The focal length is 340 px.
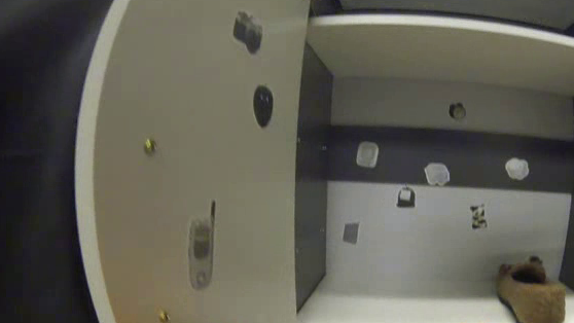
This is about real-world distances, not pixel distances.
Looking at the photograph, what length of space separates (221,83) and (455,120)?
335mm

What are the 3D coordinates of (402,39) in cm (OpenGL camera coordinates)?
(9.8, 13.2, -27.4)

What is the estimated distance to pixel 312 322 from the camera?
12.07 inches

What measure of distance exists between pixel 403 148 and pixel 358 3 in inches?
9.62

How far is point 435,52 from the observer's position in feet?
0.964

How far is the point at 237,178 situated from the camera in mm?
174

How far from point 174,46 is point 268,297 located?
0.596 ft

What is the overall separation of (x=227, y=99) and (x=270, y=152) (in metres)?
0.059

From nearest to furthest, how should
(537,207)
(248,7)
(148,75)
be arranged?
(148,75)
(248,7)
(537,207)

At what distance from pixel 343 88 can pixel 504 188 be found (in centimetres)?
26.4

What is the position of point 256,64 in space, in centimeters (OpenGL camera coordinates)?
(-2.0, 6.4, -18.4)

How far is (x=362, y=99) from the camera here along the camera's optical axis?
0.418 m

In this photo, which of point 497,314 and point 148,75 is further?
point 497,314

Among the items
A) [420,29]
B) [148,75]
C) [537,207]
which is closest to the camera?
[148,75]

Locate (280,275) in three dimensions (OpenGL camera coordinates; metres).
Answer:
(-0.007, -0.092, -0.226)

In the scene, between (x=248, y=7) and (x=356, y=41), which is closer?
(x=248, y=7)

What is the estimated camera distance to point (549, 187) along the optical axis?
1.116ft

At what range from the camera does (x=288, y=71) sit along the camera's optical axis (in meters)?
0.225

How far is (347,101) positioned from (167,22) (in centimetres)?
33.6

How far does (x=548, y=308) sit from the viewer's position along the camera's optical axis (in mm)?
192

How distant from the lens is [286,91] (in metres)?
0.225

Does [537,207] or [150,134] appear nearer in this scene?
[150,134]

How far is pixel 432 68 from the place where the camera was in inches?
13.43
